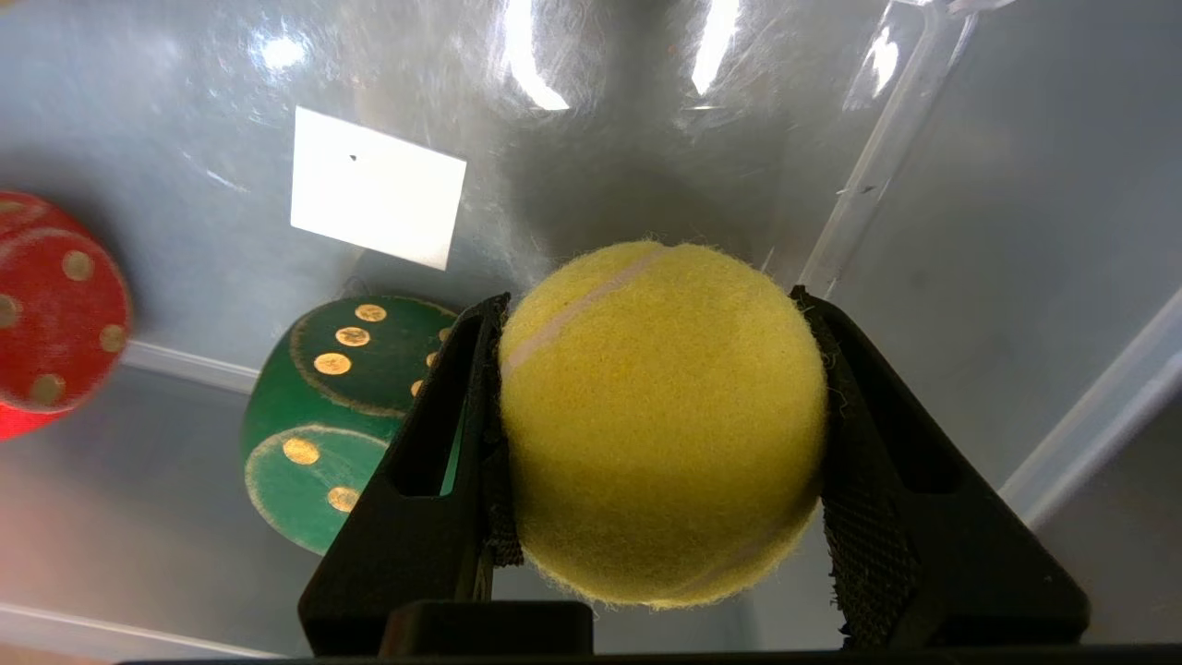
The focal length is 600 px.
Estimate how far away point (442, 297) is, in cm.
16.6
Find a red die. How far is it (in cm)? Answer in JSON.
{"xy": [63, 292], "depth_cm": 14.1}
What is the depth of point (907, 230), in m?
0.129
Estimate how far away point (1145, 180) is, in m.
0.082
